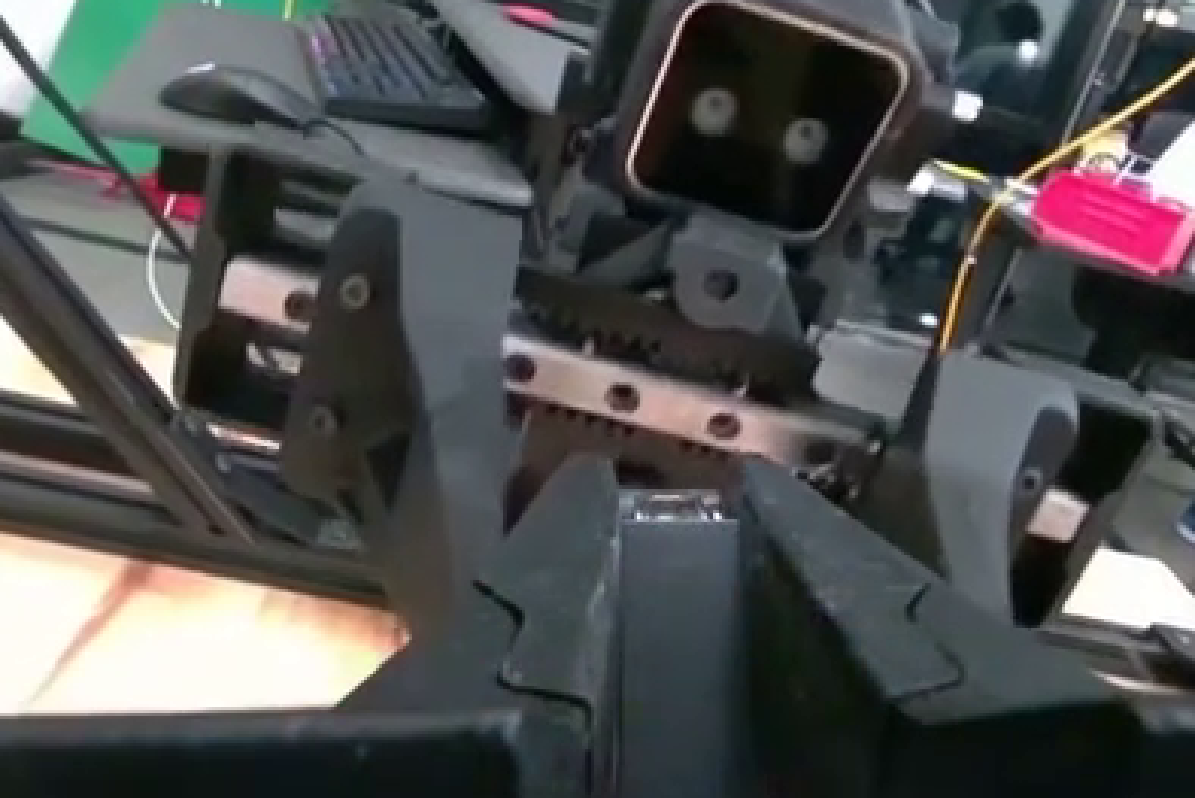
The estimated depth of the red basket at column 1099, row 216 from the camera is 2.0 metres.
